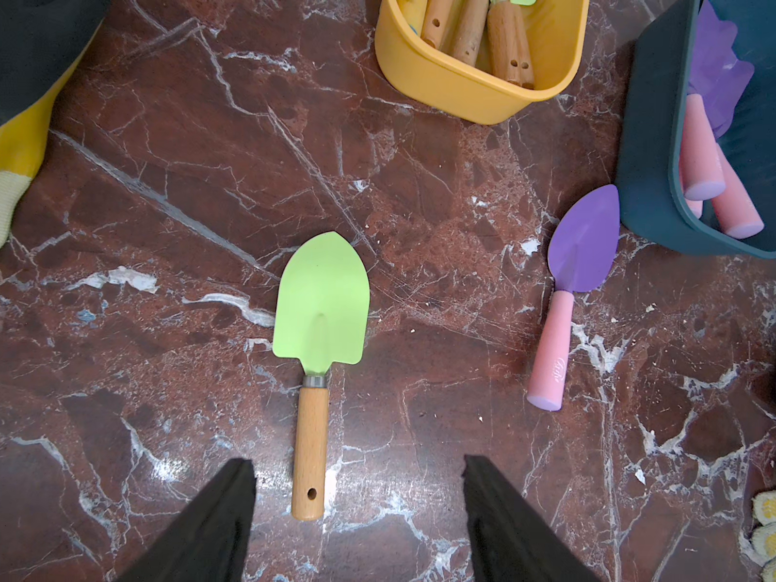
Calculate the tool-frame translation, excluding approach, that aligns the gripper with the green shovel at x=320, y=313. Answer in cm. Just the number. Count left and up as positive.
2.9, -4.4
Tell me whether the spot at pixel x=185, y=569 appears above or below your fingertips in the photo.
below
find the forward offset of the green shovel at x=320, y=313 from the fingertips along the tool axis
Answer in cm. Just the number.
16.1
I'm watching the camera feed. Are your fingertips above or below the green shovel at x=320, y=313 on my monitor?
below
